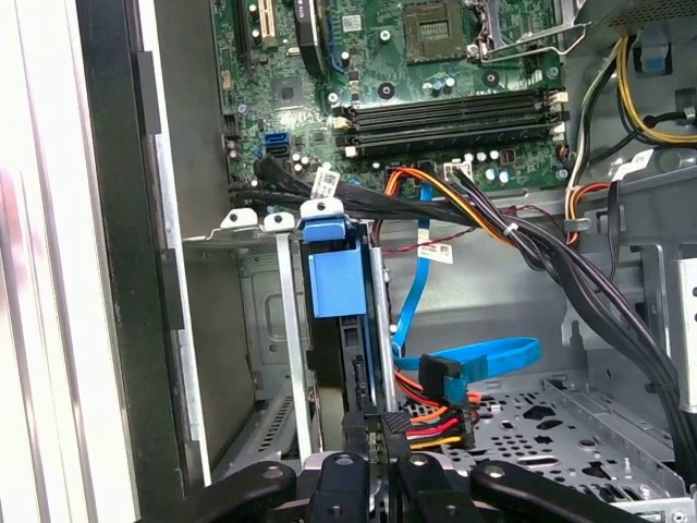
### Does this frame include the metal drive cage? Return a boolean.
true

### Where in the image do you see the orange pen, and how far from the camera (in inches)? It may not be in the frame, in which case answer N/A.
N/A

